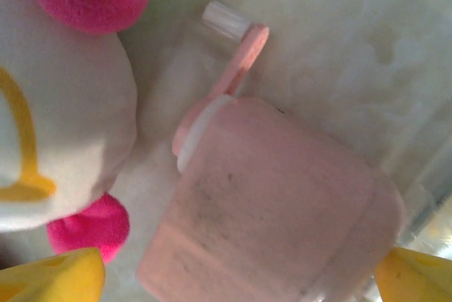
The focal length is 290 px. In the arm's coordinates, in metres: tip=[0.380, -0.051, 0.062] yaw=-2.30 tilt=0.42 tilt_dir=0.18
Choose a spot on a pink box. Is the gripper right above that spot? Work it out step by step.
Pink box: pixel (275, 208)
Where the gripper would land: (240, 262)
Gap right in the picture ≈ 0.013 m
Gap up in the picture ≈ 0.022 m
Picture right, in the arm's axes = (cos(yaw), sin(yaw)) = (cos(-2.30), sin(-2.30)) = (-0.666, -0.746)
Picture up, in the arm's axes = (-sin(yaw), cos(yaw)) = (0.746, -0.666)
Move = gap right * picture right + gap up * picture up = 0.013 * (-0.666, -0.746) + 0.022 * (0.746, -0.666) = (0.008, -0.024) m
Target = tip + move = (0.380, -0.051) + (0.008, -0.024) = (0.388, -0.075) m
Distance to move = sqrt(0.008^2 + (-0.024)^2) = 0.025 m
Lined up (within 0.02 m)? 0.025 >= 0.02, so no
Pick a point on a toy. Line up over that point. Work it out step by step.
Toy: pixel (59, 118)
Where the gripper would land: (240, 262)
Gap right in the picture ≈ -0.058 m
Gap up in the picture ≈ 0.045 m
Picture right, in the arm's axes = (cos(yaw), sin(yaw)) = (cos(-2.30), sin(-2.30)) = (-0.666, -0.746)
Picture up, in the arm's axes = (-sin(yaw), cos(yaw)) = (0.746, -0.666)
Move = gap right * picture right + gap up * picture up = -0.058 * (-0.666, -0.746) + 0.045 * (0.746, -0.666) = (0.072, 0.013) m
Target = tip + move = (0.380, -0.051) + (0.072, 0.013) = (0.452, -0.038) m
Distance to move = sqrt(0.072^2 + 0.013^2) = 0.073 m
Lined up already (within 0.02 m)? 0.073 >= 0.02, so no
